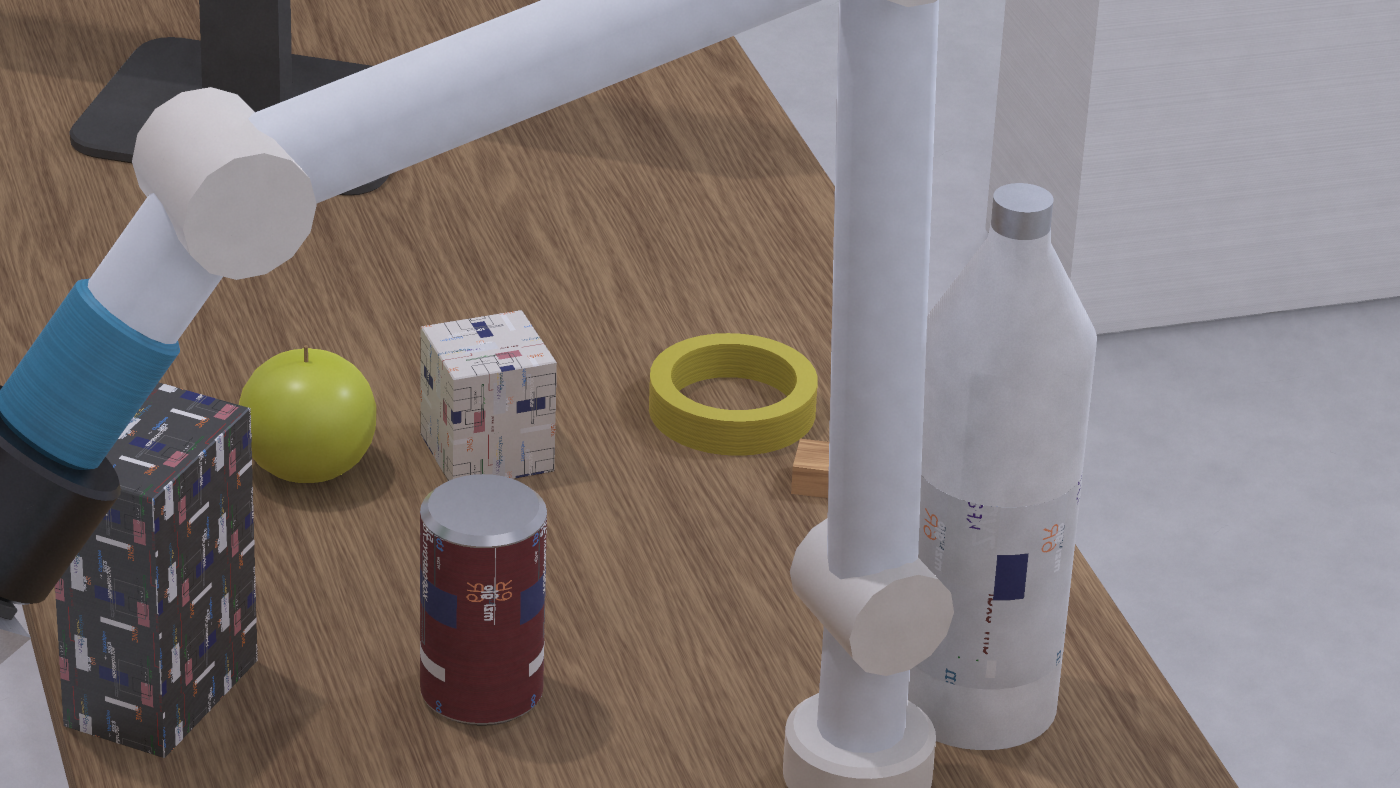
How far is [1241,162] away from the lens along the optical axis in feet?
12.598

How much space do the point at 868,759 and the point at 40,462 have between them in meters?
0.520

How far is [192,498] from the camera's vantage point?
1.950m

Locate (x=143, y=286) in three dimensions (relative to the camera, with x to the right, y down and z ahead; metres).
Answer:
(-0.237, -0.046, 1.626)

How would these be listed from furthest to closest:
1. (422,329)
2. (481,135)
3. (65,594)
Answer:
(422,329) > (65,594) > (481,135)

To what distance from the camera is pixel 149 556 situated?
1930mm

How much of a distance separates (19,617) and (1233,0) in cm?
131.2

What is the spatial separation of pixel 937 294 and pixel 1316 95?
1.449 ft

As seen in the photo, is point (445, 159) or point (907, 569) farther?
point (445, 159)

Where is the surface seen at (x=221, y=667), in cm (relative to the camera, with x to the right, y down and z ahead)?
(-25.5, 14.5, 203.2)

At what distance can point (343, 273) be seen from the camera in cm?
242.9

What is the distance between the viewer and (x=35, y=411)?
1635 millimetres

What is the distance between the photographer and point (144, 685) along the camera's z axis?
1976mm

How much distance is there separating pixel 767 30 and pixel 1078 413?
2.569m

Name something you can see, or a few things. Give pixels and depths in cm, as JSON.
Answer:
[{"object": "box", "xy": [164, 578], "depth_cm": 194.3}]

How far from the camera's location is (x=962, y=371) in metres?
1.915

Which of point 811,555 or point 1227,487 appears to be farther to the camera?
point 1227,487

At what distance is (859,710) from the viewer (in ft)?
6.403
